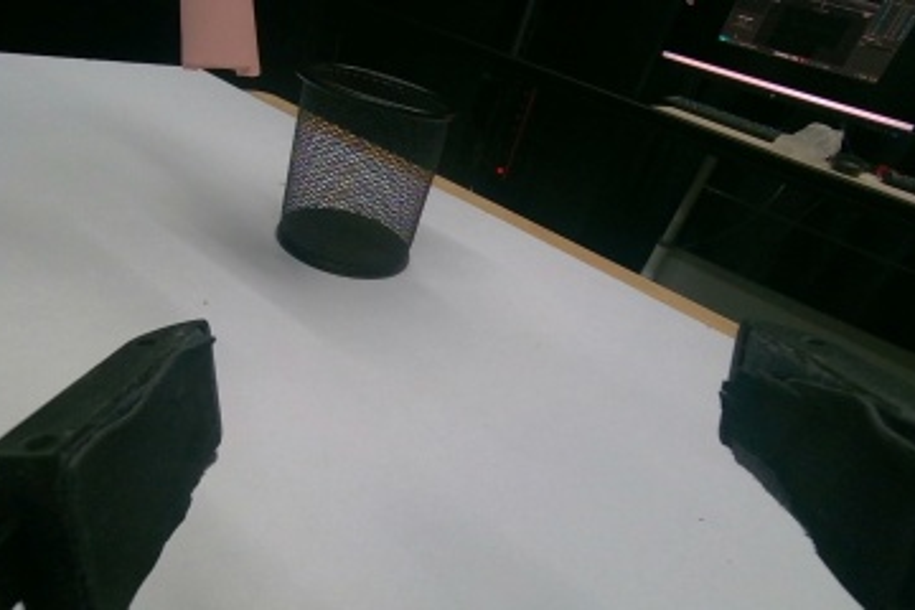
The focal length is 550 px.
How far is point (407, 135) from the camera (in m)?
0.279
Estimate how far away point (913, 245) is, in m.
1.362
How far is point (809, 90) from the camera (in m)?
1.356
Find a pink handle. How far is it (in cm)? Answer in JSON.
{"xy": [219, 34], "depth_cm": 21.7}
